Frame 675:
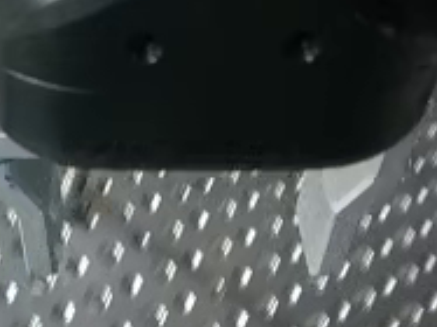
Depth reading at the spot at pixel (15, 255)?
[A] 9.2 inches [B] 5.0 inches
A
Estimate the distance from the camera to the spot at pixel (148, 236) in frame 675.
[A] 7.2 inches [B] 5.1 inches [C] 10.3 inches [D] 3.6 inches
C
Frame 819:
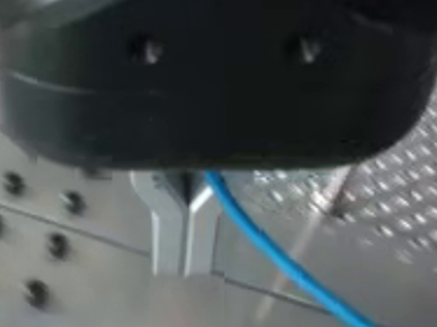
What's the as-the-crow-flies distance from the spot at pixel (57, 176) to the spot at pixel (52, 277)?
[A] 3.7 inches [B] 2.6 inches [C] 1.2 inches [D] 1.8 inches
B
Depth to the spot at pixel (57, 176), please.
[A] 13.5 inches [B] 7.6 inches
A
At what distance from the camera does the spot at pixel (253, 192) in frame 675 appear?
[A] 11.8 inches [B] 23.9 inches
A
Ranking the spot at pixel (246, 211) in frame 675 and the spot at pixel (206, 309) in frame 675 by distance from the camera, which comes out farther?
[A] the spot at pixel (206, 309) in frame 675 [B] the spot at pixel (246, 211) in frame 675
B
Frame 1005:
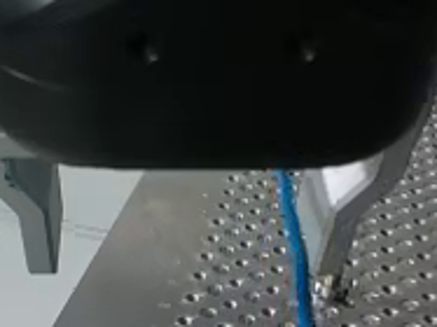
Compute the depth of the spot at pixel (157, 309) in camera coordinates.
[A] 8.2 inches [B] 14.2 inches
B
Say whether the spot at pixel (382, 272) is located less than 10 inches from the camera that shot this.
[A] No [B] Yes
A
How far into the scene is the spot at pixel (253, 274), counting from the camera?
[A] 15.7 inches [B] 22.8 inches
A
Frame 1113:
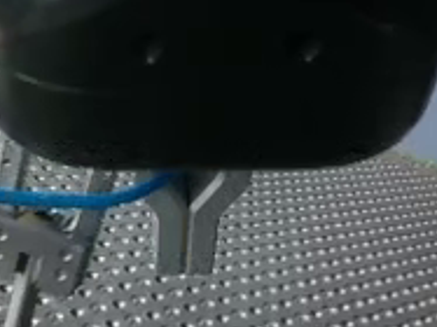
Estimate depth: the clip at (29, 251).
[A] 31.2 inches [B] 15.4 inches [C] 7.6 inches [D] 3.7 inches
C
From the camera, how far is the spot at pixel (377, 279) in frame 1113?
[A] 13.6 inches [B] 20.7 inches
B
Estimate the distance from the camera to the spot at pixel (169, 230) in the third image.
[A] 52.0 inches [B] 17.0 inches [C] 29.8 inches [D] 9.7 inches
B
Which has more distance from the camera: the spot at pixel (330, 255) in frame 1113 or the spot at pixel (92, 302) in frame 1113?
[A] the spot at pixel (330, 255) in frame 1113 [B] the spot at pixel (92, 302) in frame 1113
A
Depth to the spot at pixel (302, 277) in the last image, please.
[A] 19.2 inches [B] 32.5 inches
A
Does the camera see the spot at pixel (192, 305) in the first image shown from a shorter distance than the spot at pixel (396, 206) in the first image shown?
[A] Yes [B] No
A
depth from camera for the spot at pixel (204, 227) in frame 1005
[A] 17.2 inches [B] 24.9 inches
A
